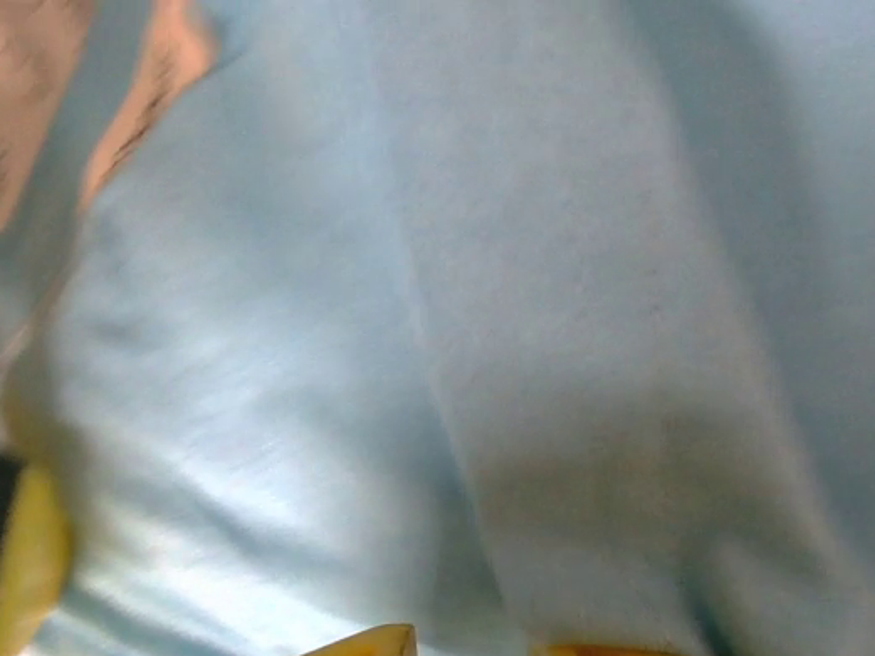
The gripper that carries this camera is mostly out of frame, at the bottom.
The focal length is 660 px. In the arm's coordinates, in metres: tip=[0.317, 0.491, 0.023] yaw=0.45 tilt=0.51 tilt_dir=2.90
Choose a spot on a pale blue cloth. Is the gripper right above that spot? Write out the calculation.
Pale blue cloth: at (598, 252)
Where the gripper would land: (489, 636)
Gap right in the picture ≈ 0.017 m
Gap up in the picture ≈ 0.055 m
Picture right, in the arm's axes = (cos(yaw), sin(yaw)) = (cos(0.45), sin(0.45)) = (0.900, 0.435)
Picture up, in the arm's axes = (-sin(yaw), cos(yaw)) = (-0.435, 0.900)
Move = gap right · picture right + gap up · picture up = 0.017 · (0.900, 0.435) + 0.055 · (-0.435, 0.900) = (-0.009, 0.057) m
Goal = tip + move = (0.317, 0.491) + (-0.009, 0.057) = (0.308, 0.548) m
Distance to move = √((-0.009)² + 0.057²) = 0.058 m
Lined up (within 0.02 m)? 0.058 ≥ 0.02, so no
